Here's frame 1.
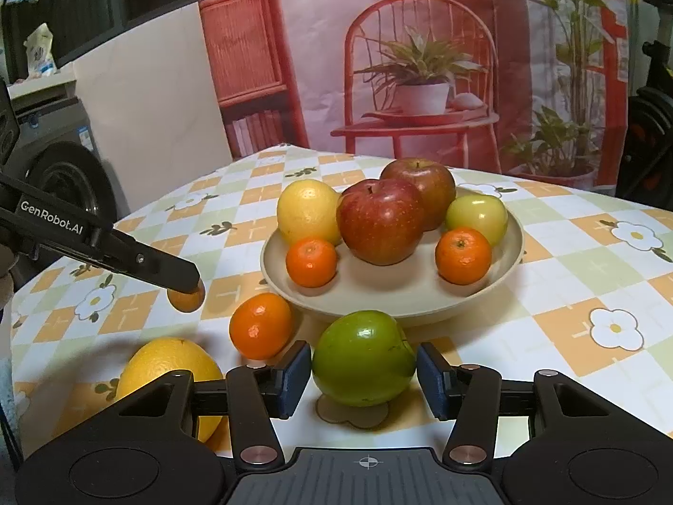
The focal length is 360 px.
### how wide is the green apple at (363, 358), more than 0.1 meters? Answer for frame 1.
No

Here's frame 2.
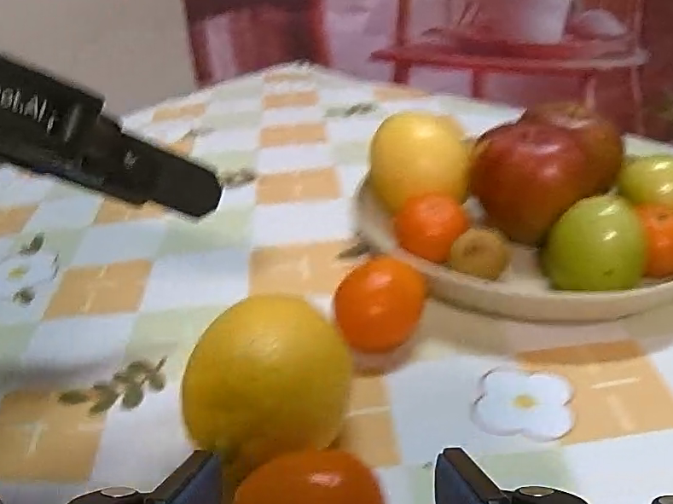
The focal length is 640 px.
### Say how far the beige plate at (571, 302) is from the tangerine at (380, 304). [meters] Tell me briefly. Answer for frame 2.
Roughly 0.076 meters in a straight line.

